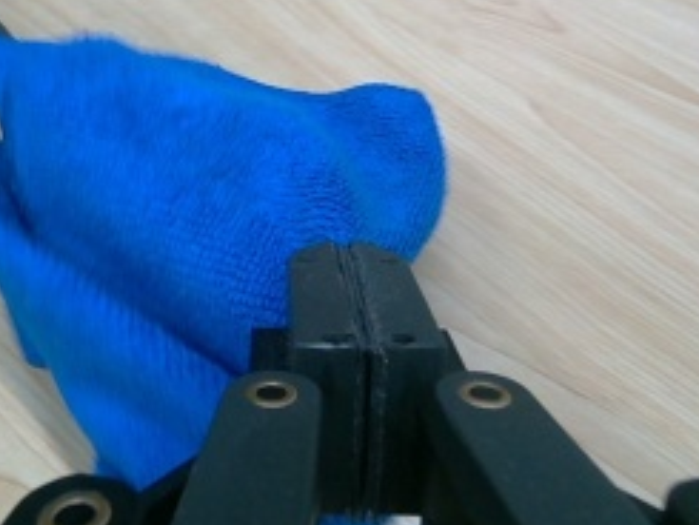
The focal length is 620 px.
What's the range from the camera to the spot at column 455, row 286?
I'd say 20.4 cm.

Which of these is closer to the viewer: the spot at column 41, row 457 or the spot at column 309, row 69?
The spot at column 41, row 457 is nearer the lens.

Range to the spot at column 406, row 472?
Close to 8.3 cm.

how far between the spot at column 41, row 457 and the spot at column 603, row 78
25.2 cm

